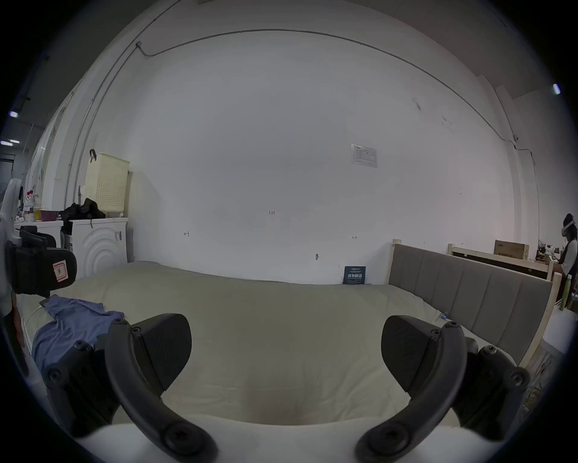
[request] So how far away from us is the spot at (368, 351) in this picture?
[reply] 44.5cm.
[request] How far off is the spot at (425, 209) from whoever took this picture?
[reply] 123.9cm.
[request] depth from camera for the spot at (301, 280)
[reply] 121.1cm.
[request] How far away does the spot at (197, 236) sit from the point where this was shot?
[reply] 116.2cm.
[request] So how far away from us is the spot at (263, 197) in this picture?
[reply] 116.8cm.
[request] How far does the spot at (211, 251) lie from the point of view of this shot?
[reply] 117.1cm.
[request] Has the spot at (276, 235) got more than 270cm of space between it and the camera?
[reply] No.
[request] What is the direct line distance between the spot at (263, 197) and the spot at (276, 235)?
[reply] 28.1cm.
